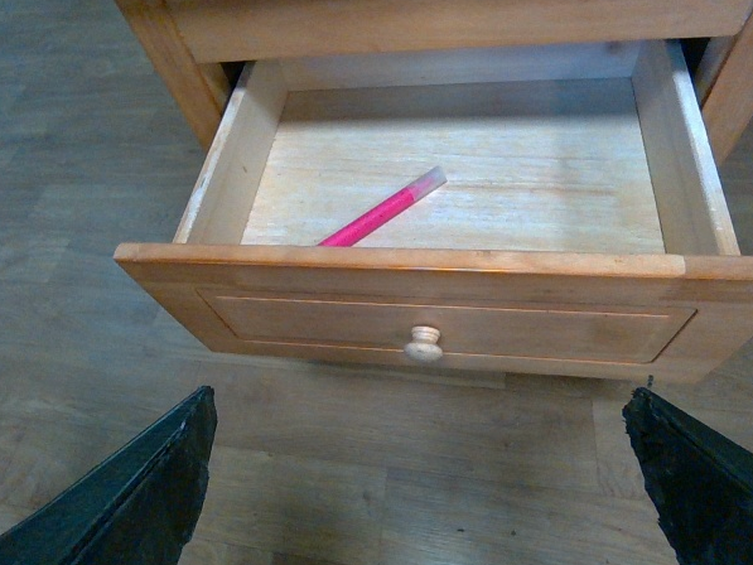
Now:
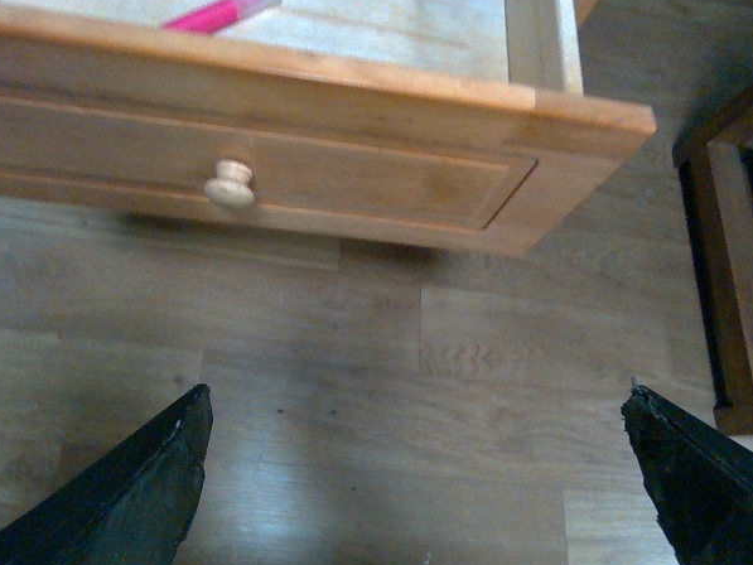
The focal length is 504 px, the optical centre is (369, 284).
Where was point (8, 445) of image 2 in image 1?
[231, 551]
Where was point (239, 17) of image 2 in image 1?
[415, 200]
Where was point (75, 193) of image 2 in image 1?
[301, 351]
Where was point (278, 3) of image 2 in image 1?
[444, 183]
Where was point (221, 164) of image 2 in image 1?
[416, 329]
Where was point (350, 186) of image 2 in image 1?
[521, 336]
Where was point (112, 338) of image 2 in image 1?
[310, 456]
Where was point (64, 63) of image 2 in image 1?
[313, 277]
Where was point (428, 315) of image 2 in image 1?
[603, 432]
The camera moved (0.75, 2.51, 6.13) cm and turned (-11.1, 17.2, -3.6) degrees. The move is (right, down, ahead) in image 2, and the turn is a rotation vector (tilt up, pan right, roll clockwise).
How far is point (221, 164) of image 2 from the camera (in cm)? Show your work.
Match in image 1: (416, 329)
Lens distortion: small
With the camera's turn undone = (416, 329) rotated by (11.1, -17.2, 3.6) degrees = (263, 228)
Shift in y = 228 - 164 = 64 px
Pixels from centre = 228 - 284 = -56 px
Depth = (focal length · move down - pixels from centre · move ahead) / shift = (504 · 2.51 - (-56) · 6.13) / 64 = (1265.04 - (-343.28)) / 64 = 1608.32 / 64 = 25.1 cm
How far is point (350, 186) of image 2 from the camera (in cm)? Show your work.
Match in image 1: (521, 336)
Lens distortion: small
With the camera's turn undone = (521, 336) rotated by (11.1, -17.2, 3.6) degrees = (364, 242)
Shift in y = 242 - 186 = 56 px
Pixels from centre = 242 - 284 = -42 px
Depth = (focal length · move down - pixels from centre · move ahead) / shift = (504 · 2.51 - (-42) · 6.13) / 56 = (1265.04 - (-257.46)) / 56 = 1522.5 / 56 = 27.2 cm
